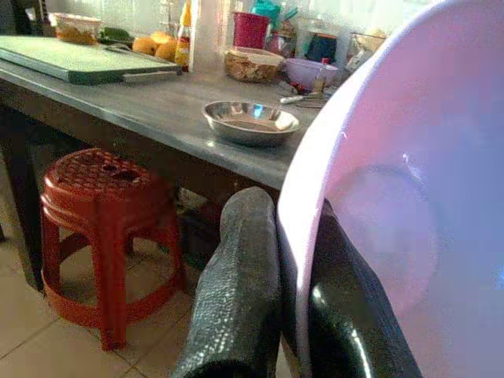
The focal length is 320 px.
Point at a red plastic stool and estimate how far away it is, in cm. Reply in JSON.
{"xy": [105, 205], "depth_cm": 66.9}
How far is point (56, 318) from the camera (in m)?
0.887
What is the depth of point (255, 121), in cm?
46.2
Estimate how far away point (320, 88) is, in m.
0.752
